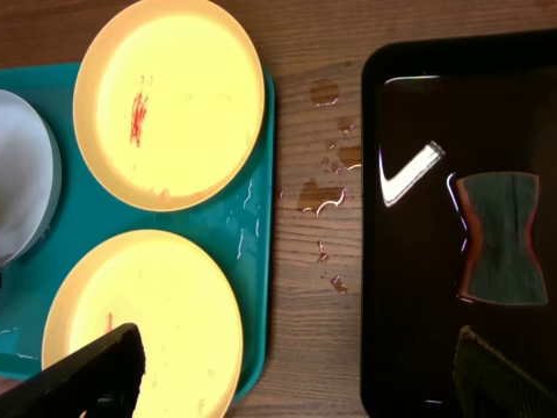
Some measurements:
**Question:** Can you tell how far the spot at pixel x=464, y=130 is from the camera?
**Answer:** ~283 mm.

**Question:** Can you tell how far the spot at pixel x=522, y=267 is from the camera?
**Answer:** ~242 mm.

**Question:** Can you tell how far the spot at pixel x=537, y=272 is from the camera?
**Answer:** ~244 mm.

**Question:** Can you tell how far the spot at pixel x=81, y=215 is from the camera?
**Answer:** ~375 mm.

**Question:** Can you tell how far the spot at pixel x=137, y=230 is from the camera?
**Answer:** ~336 mm.

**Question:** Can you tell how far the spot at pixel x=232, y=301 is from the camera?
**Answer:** ~307 mm.

